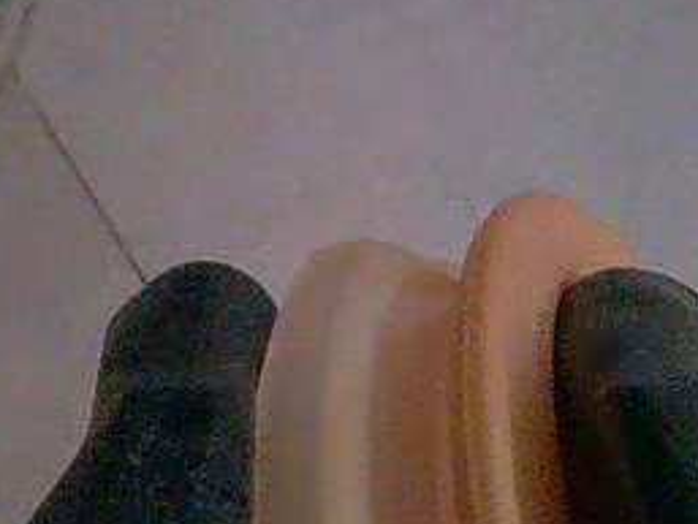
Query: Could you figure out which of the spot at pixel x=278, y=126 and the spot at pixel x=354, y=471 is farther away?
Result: spot at pixel x=278, y=126
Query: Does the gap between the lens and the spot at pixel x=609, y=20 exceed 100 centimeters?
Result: No.
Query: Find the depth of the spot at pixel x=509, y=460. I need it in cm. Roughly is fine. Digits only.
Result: 8
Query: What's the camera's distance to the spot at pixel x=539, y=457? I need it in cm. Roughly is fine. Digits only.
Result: 8
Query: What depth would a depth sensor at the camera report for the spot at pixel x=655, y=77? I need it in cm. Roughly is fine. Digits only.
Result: 66
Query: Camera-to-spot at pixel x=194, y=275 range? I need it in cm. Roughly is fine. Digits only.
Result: 10
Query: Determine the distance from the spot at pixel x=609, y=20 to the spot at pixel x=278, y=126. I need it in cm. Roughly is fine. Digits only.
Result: 21
